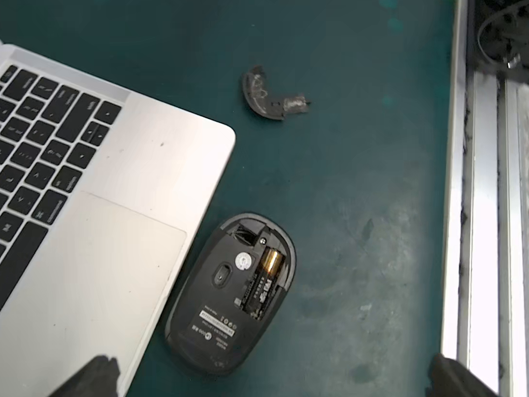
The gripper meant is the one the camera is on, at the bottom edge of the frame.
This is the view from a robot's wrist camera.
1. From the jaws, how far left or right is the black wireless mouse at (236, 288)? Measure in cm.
left: 2.3
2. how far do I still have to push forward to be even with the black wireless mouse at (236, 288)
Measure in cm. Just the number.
9.0
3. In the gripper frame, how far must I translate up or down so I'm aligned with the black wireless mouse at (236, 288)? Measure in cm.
down: 4.9
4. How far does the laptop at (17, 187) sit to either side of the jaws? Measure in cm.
left: 18.3
